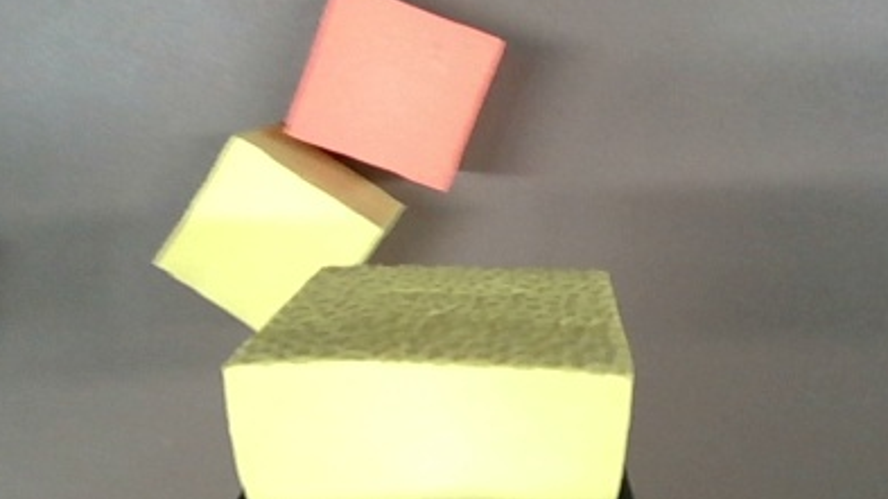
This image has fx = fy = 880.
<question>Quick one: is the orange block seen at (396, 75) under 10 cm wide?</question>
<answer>yes</answer>
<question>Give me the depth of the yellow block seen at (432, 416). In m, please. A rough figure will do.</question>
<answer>It's roughly 0.12 m from the lens.</answer>
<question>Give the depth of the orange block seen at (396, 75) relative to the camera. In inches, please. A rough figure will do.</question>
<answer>Maybe 12 in.</answer>
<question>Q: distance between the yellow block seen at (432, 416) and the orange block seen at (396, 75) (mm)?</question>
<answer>Roughly 203 mm in a straight line.</answer>
